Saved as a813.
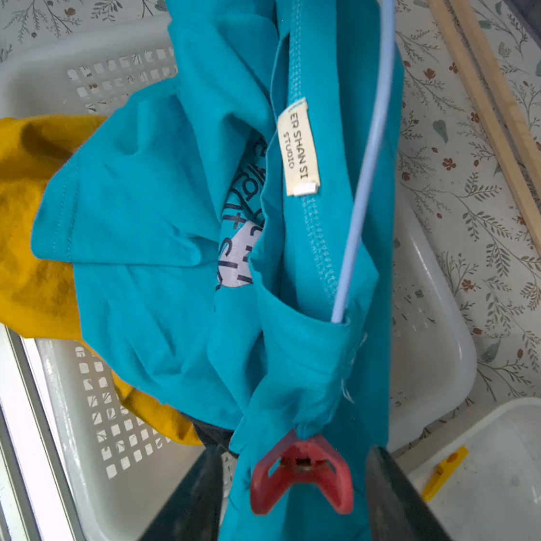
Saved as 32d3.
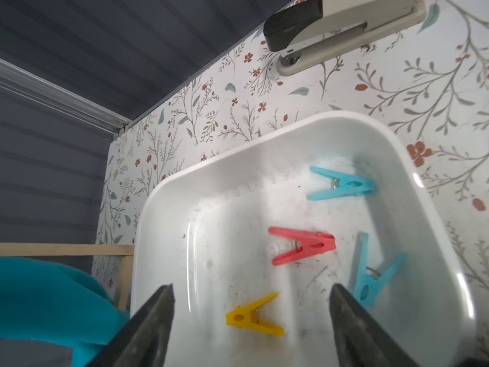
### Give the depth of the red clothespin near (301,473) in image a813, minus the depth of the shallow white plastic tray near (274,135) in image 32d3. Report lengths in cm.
-7.4 centimetres

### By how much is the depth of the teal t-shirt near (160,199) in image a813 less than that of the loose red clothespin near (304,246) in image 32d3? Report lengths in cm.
3.7 centimetres

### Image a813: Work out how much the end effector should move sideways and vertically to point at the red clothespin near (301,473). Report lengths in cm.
Right by 0.0 centimetres and down by 1.3 centimetres

